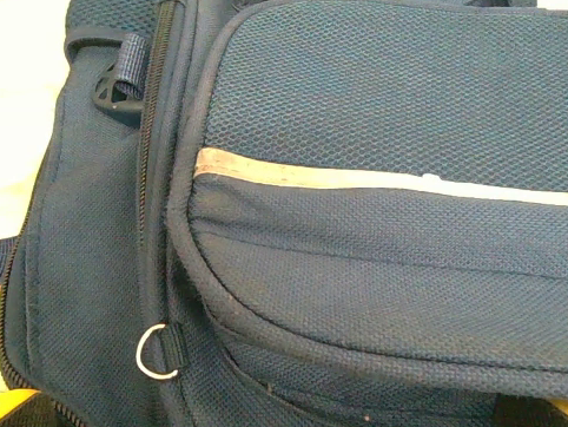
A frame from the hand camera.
In camera coordinates, the point at 206,290 has a depth of 103 millimetres.
The camera's distance to the point at 91,20 is greater than its distance to the student bag near 402,250 by 70 millimetres.
Looking through the camera, the point at 124,378 is about 117 millimetres away.
Looking through the camera, the point at 378,205 is about 110 millimetres away.
Relative to the camera, the point at 202,126 sits at a depth of 124 millimetres.
